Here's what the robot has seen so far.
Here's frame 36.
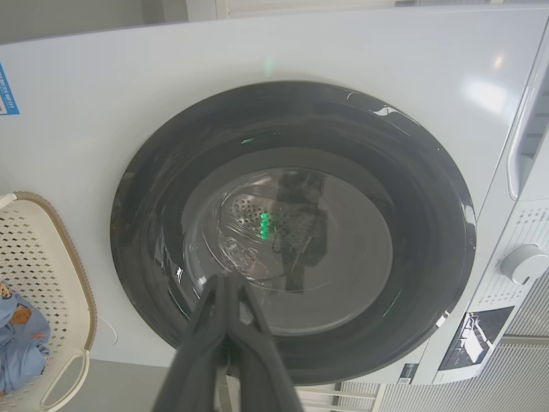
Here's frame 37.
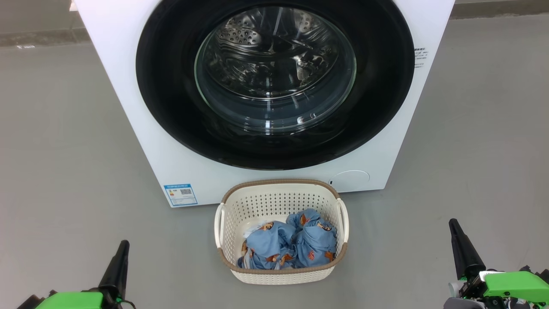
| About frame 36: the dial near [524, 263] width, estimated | 5.0 cm. |
